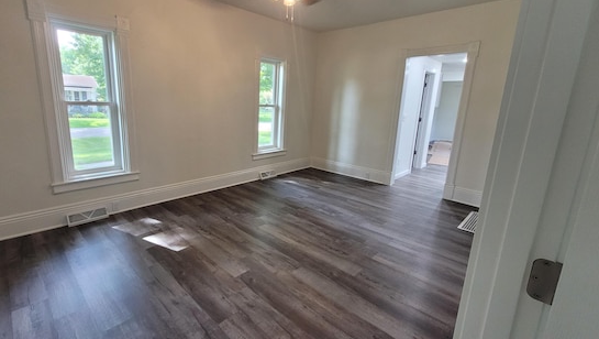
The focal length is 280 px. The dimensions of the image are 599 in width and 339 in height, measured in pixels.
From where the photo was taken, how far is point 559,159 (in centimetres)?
53

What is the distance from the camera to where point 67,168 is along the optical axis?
9.15ft

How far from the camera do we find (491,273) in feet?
2.06

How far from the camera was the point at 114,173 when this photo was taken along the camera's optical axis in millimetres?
3132

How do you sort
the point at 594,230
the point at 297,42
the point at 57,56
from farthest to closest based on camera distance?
the point at 297,42
the point at 57,56
the point at 594,230

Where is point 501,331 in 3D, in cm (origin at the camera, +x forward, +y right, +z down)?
(63, 44, 35)

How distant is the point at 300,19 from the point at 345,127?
79.7 inches

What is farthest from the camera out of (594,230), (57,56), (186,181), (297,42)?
(297,42)

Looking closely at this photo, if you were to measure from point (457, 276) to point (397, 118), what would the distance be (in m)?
2.79

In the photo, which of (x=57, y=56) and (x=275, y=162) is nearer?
(x=57, y=56)

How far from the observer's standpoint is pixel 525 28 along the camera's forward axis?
1.75 feet

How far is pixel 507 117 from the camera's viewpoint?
579 mm

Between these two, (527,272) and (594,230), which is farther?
(527,272)

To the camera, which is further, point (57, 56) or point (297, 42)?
point (297, 42)

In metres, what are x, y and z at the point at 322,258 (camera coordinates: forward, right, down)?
(2.55, 0.20, 0.80)

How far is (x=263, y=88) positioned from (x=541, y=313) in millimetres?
4589

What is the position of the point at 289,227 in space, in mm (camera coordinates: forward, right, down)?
(3092, -117, 637)

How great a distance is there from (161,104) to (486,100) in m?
4.26

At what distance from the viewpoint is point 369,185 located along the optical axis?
479cm

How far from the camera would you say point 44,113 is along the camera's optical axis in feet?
8.34

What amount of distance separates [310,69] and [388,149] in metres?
2.13

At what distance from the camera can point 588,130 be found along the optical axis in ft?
1.63

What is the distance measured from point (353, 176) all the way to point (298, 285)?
3344mm
